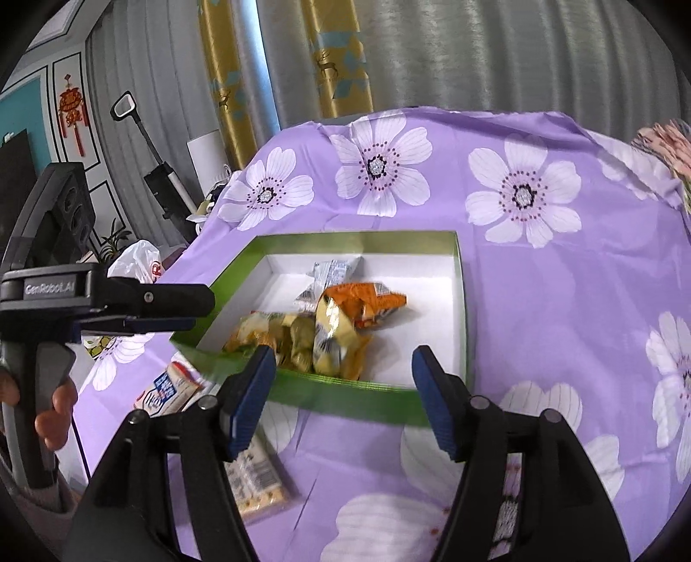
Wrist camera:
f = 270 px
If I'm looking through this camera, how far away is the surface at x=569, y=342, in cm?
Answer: Approximately 20.3 cm
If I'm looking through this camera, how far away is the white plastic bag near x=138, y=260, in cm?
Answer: Approximately 63.7 cm
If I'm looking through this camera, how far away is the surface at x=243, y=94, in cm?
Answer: Approximately 88.4 cm
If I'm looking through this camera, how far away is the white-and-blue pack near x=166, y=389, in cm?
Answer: Approximately 23.7 cm
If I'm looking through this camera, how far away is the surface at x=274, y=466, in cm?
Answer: Approximately 17.8 cm
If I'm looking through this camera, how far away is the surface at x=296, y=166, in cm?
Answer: Approximately 58.2 cm
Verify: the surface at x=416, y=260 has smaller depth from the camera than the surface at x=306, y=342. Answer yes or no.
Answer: No
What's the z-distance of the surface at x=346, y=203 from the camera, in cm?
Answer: Approximately 57.3 cm
